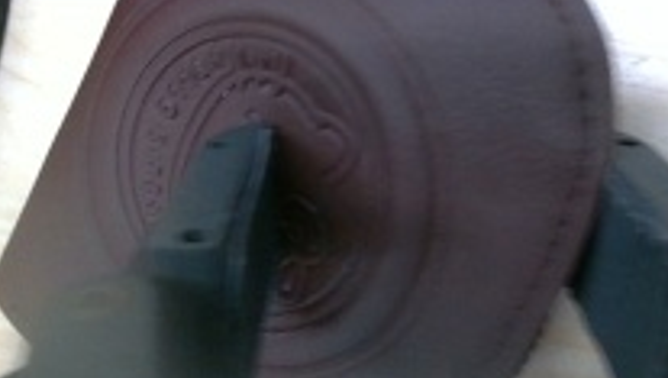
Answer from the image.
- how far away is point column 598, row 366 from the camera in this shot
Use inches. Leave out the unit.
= 4.8
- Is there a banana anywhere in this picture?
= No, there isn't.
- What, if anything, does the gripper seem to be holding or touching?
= It seems to be gripping or touching a brown, leather-like item with an embossed round design.
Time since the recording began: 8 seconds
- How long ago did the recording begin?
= 8 seconds ago.
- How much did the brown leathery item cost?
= Can't tell from the photo.
